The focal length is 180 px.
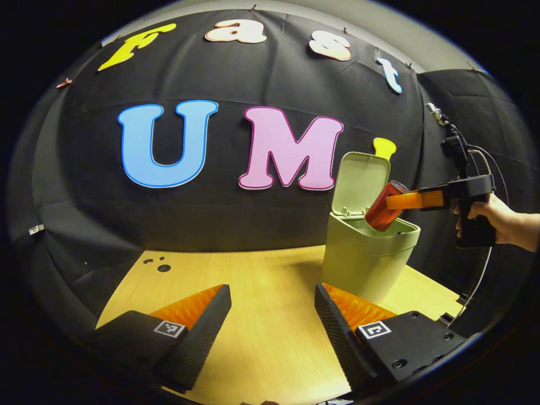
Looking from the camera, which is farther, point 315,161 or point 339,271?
point 315,161

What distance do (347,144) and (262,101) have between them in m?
0.369

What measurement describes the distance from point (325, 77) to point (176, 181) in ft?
2.204

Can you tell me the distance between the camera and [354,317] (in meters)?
0.082

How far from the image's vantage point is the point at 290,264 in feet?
2.148

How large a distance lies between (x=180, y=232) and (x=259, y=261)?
1.085 feet

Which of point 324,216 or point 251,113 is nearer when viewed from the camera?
point 251,113

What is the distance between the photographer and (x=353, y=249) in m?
0.354

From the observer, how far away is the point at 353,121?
592 mm

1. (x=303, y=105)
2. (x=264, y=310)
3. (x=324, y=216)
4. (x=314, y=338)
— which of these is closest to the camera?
(x=314, y=338)

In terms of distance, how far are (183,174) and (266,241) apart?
1.378 ft

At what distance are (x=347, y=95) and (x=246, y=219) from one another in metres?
0.679

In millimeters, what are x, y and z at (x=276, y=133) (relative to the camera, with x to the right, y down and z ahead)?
(20, -252, 543)

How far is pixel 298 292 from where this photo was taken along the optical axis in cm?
49.1

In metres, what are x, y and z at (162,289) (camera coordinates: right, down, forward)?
(-0.341, 0.309, 0.434)

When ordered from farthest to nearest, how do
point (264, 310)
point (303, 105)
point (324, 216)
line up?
point (324, 216), point (303, 105), point (264, 310)

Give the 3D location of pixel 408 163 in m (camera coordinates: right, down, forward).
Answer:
(0.733, -0.243, 0.732)

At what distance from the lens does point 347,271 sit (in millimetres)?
376

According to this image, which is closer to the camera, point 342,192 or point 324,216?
point 342,192

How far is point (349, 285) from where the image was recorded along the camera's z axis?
1.206 ft

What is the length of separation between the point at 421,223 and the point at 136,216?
141.8 centimetres

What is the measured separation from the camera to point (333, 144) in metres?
0.599

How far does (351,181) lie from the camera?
1.549ft
